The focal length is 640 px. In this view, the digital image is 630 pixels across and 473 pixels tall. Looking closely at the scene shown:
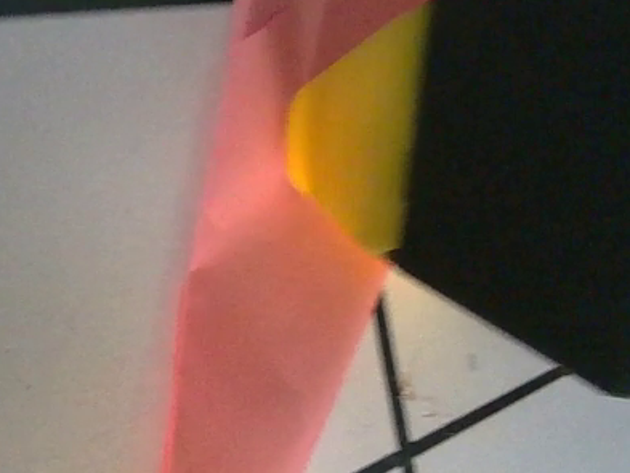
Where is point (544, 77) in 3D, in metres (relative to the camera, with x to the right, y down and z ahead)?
(0.027, -0.018, 0.077)

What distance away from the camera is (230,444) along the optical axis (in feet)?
0.382

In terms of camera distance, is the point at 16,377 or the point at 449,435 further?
the point at 449,435

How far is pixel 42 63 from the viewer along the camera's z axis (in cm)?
9.9

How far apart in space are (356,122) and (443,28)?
0.060ft

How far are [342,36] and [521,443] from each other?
0.359 feet

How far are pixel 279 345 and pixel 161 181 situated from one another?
39 mm

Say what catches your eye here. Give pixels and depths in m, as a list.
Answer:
- paper [262,335]: 0.121 m

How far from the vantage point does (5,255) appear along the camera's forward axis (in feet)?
0.312

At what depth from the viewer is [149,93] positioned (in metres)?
0.109

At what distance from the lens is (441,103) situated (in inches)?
3.31

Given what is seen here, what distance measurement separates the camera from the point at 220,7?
0.117m

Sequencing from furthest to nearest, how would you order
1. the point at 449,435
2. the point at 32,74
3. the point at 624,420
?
the point at 624,420 → the point at 449,435 → the point at 32,74

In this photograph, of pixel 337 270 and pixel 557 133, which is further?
pixel 337 270

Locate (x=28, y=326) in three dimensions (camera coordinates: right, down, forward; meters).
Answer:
(-0.045, 0.014, 0.097)

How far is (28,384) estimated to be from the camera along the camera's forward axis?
0.316ft

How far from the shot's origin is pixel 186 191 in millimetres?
112

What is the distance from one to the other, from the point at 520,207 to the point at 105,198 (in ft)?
0.213
